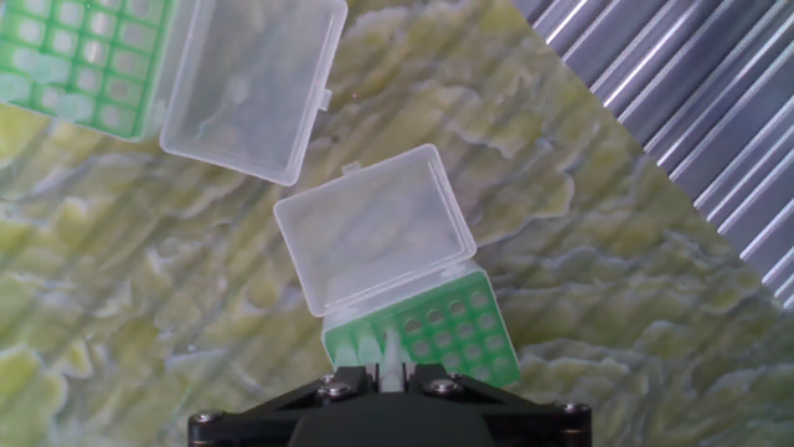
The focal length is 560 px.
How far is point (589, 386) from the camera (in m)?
0.580
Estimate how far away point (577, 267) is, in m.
0.550
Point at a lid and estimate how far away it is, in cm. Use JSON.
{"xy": [249, 97], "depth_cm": 47.6}
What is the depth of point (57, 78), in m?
0.330
